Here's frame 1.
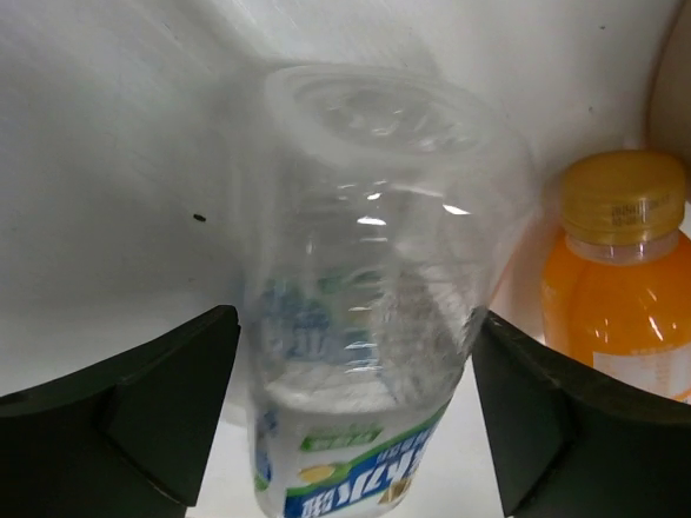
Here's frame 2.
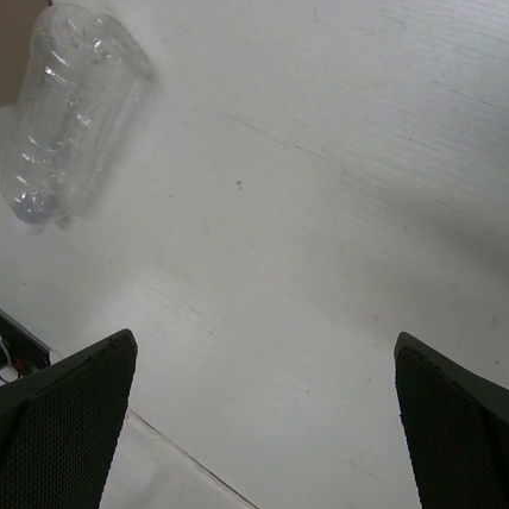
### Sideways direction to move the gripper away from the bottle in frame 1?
left

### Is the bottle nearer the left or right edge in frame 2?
left

